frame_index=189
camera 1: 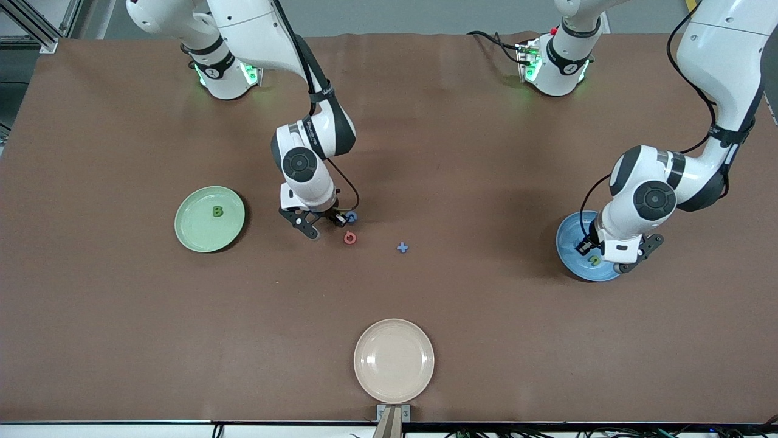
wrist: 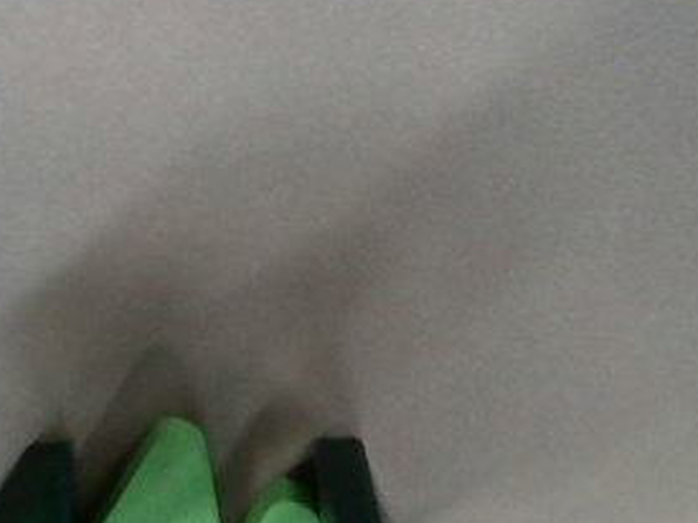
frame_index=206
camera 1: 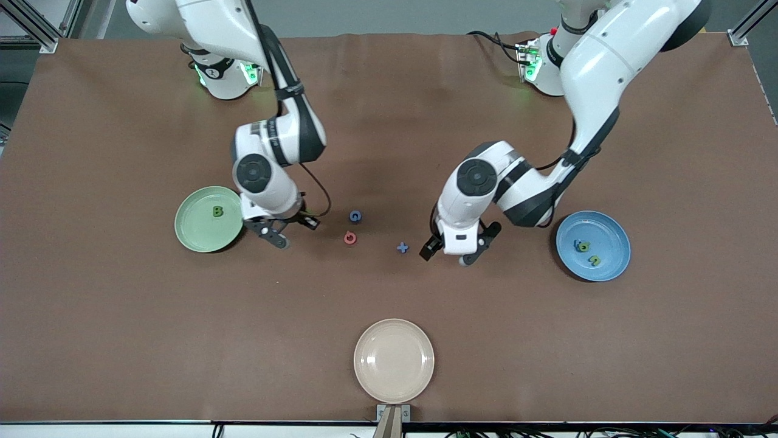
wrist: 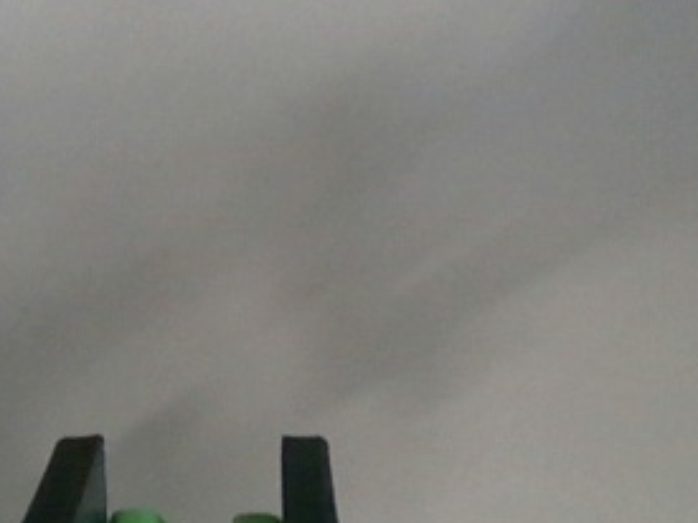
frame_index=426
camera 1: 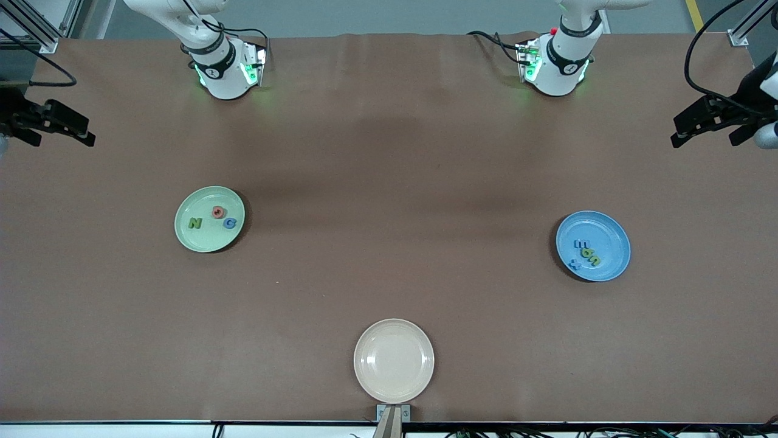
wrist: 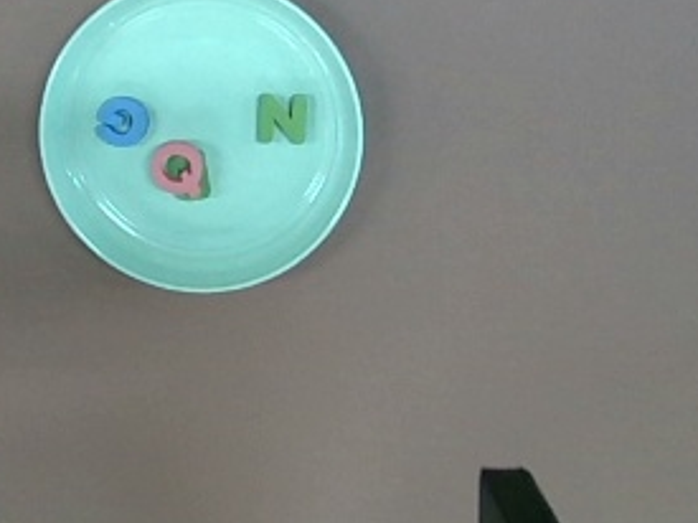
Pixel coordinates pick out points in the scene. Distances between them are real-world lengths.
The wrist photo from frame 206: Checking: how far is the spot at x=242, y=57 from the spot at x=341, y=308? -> Roughly 6.0 centimeters in a straight line.
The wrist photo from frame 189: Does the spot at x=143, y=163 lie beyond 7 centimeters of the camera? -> Yes.
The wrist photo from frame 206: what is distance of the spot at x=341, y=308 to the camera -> 22.2 centimeters from the camera.
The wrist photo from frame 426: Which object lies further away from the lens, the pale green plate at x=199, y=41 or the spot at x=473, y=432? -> Probably the spot at x=473, y=432.
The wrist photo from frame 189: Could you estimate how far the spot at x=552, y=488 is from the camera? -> The depth is 16.6 centimeters.
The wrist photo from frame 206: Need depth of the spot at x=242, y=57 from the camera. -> The spot at x=242, y=57 sits about 20.0 centimeters away.
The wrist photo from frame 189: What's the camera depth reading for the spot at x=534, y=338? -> Maybe 15.9 centimeters.
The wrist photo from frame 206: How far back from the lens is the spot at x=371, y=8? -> I'd say 20.0 centimeters.
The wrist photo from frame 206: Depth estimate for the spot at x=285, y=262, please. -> 21.7 centimeters or so.
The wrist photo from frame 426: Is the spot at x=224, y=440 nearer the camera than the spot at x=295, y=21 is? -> No.
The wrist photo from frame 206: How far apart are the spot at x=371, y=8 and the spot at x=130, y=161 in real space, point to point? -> Around 6.0 centimeters.
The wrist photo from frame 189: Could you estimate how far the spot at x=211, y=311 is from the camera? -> Depth: 15.2 centimeters.
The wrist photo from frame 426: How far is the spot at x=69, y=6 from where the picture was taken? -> The spot at x=69, y=6 sits about 58.2 centimeters away.
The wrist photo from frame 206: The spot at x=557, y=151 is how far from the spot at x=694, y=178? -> 3.2 centimeters
